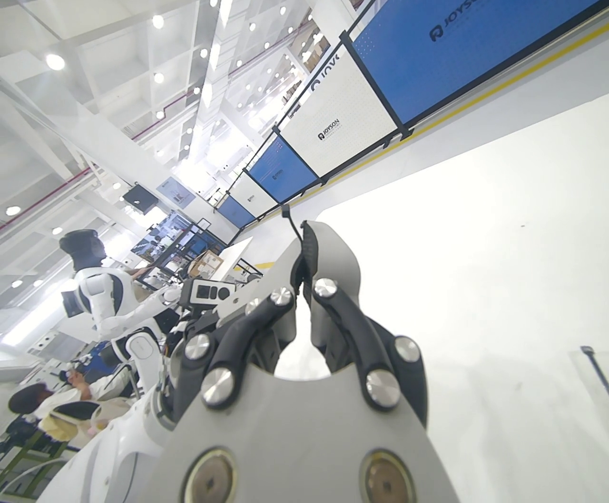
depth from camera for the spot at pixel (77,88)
I'd say 178.5 in.
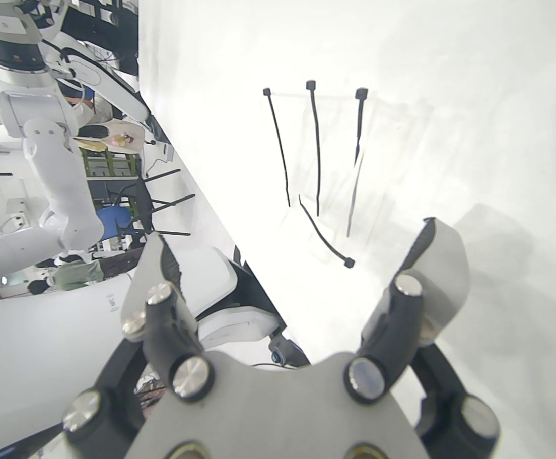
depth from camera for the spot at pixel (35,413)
I'd say 13.0 in.
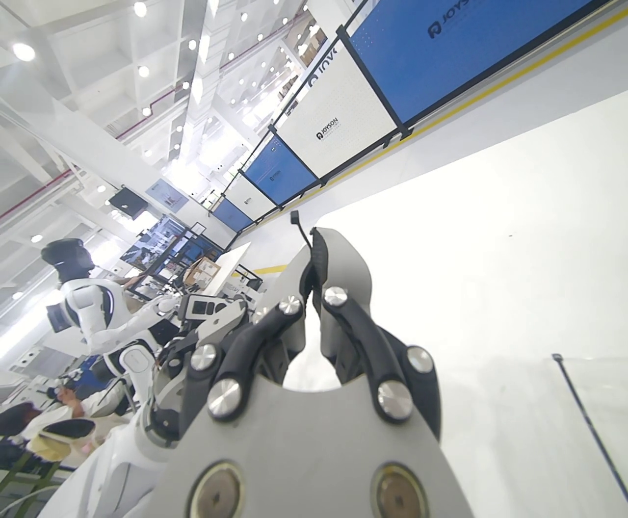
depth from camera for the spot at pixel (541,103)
I'd say 48.7 in.
